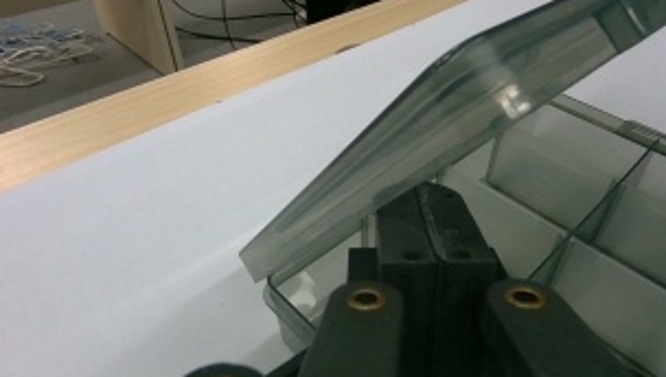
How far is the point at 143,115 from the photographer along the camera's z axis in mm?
361

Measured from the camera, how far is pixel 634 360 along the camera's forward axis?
17.8cm

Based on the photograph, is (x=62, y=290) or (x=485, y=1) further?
(x=485, y=1)

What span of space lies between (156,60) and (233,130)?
1564mm

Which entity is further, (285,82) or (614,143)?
(285,82)

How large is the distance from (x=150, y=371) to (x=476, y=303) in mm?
157

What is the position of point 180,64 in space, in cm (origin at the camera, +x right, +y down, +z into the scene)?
(-51.9, -42.6, 168.7)

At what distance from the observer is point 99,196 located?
264 millimetres

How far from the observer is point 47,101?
1.602m

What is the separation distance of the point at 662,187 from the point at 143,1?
162.8 centimetres

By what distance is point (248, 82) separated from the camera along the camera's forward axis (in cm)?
39.6

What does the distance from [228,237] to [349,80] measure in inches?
6.57

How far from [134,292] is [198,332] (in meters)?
0.038

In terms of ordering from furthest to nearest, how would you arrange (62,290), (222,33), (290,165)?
(222,33) > (290,165) > (62,290)

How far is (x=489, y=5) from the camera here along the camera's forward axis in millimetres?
457

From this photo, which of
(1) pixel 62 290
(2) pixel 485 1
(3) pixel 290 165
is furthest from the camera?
(2) pixel 485 1

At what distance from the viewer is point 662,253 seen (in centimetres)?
19.7

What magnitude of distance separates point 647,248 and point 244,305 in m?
0.181

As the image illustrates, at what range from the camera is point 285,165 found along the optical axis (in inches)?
11.02

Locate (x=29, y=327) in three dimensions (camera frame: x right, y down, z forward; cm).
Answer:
(-12.3, 5.7, 20.5)

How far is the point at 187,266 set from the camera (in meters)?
0.226

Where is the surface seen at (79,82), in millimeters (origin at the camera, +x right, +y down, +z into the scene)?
(-854, -361, 1692)

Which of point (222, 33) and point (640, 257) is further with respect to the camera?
point (222, 33)
